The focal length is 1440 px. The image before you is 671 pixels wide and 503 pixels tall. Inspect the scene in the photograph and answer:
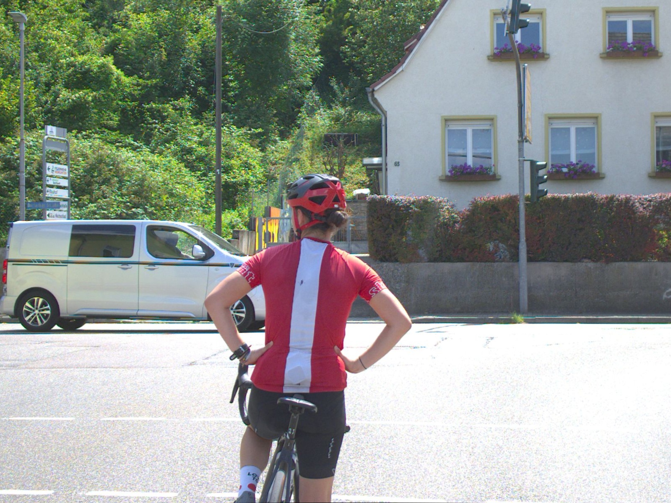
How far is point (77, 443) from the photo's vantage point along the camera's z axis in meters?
10.3

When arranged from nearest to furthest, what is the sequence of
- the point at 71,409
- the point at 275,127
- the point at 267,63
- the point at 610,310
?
the point at 71,409
the point at 610,310
the point at 275,127
the point at 267,63

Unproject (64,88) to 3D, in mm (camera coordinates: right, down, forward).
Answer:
(-8846, -5293, 46968)

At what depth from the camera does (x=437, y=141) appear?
3572cm

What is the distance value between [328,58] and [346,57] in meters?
9.57

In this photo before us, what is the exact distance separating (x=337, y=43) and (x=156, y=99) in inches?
601

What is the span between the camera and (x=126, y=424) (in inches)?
450

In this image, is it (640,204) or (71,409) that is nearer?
(71,409)

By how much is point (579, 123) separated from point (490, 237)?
6712 millimetres

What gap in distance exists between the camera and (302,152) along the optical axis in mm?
58902

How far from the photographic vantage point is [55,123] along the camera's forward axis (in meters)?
39.3

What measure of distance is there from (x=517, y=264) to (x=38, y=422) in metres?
19.7

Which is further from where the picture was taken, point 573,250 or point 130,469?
point 573,250

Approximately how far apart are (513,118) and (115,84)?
50.2ft

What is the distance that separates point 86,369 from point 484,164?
826 inches

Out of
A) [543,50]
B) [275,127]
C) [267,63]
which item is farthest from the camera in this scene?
[267,63]

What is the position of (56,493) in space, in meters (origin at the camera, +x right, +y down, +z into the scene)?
(-1.66, 1.43, 8.55)

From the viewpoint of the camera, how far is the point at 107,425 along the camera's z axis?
11.4 meters

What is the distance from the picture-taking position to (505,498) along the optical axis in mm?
8243

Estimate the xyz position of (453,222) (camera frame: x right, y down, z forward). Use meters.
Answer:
(2.48, -0.61, 30.28)

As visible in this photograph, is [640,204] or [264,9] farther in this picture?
[264,9]

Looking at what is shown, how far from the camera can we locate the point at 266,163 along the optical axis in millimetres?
49485

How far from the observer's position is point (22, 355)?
60.1ft
